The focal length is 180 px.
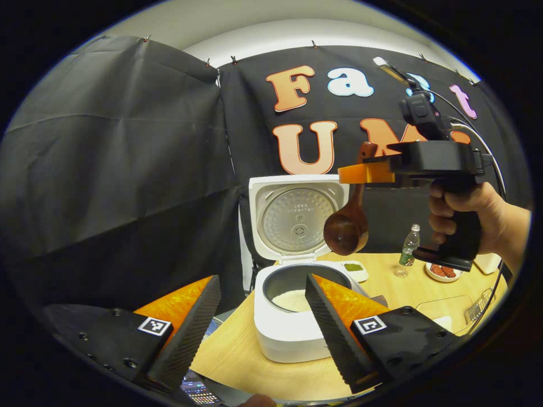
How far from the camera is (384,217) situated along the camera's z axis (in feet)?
2.467

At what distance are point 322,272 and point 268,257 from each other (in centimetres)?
15.6

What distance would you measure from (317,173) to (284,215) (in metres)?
0.510

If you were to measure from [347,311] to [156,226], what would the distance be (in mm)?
688

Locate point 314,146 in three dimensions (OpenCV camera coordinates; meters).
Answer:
(0.216, -0.325, 0.845)

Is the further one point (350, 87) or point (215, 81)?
point (215, 81)

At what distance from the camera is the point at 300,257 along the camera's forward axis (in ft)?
1.582

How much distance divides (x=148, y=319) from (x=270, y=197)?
37.2 centimetres

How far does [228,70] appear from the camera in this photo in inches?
35.18

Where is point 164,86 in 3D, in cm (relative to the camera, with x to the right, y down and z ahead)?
(-47.8, -61.9, 54.9)

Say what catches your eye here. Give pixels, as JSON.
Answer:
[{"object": "wooden spoon", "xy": [348, 229]}, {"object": "wooden table", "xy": [249, 362]}, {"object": "clear bottle", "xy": [408, 249]}, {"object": "rice cooker", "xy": [294, 328]}]

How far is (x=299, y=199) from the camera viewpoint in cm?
42.4

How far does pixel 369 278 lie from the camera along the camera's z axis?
0.565 meters

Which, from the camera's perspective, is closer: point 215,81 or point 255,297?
point 255,297

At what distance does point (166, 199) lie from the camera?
0.619 m

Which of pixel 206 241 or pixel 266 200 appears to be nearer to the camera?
pixel 266 200

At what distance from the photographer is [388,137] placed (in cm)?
65.9

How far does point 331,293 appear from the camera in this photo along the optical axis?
0.108 metres
